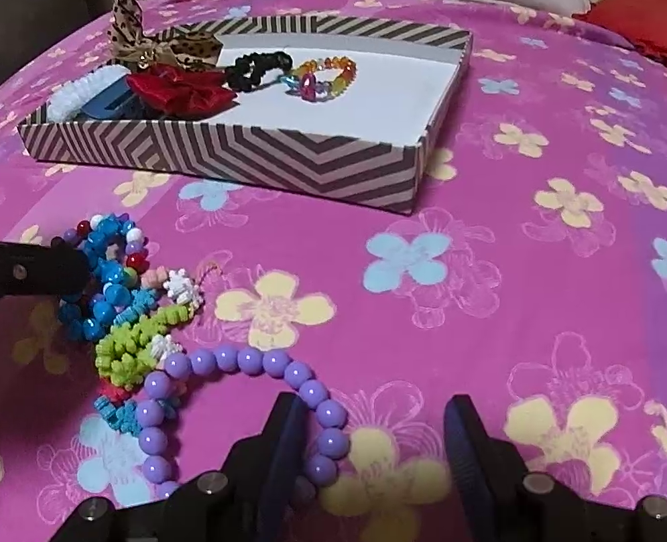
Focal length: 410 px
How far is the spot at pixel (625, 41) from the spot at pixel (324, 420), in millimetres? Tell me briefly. Roughly 699mm in a straight line.
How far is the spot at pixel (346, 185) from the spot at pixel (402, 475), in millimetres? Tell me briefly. Roughly 126mm in a straight line.
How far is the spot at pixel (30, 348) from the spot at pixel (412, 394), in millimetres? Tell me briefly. Roughly 172mm in a straight line.
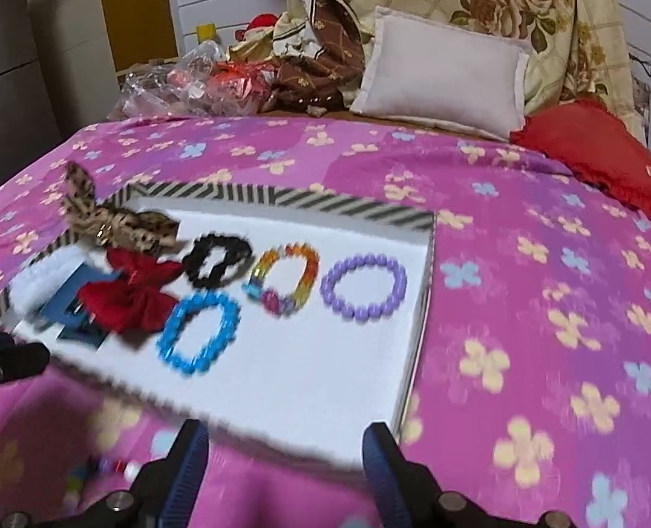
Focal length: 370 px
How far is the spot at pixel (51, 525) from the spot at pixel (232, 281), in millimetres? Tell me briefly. Roughly 235mm in a straight line.
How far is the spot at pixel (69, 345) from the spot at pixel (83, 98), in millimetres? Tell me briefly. Roughly 1701mm in a straight line.
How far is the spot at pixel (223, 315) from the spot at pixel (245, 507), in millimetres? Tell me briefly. Roughly 131mm in a straight line.
